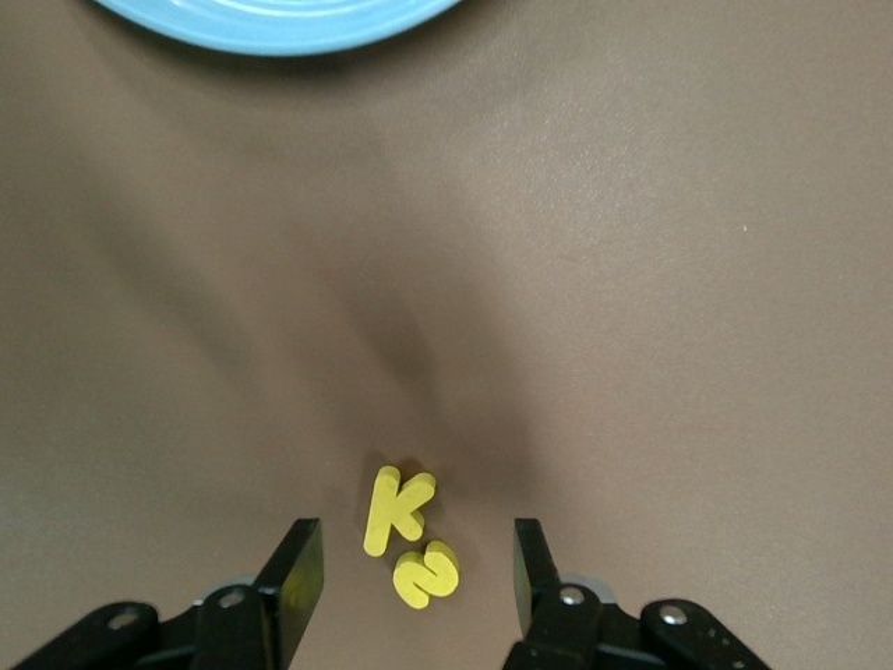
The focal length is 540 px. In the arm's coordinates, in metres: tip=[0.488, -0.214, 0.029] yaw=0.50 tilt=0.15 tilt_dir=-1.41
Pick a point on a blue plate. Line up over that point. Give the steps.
Blue plate: at (240, 27)
Where the gripper would land: (426, 493)
Gap right in the image: about -0.048 m
Gap up in the image: about 0.150 m
Image right, in the arm's axes = (cos(yaw), sin(yaw)) = (cos(0.50), sin(0.50)) = (0.878, 0.479)
Image up, in the arm's axes = (-sin(yaw), cos(yaw)) = (-0.479, 0.878)
Move = gap right * image right + gap up * image up = -0.048 * (0.878, 0.479) + 0.150 * (-0.479, 0.878) = (-0.114, 0.109) m
Goal = tip + move = (0.488, -0.214) + (-0.114, 0.109) = (0.374, -0.105) m
Length of the move = sqrt((-0.114)^2 + 0.109^2) = 0.158 m
Already lined up (within 0.02 m)? 0.158 >= 0.02, so no
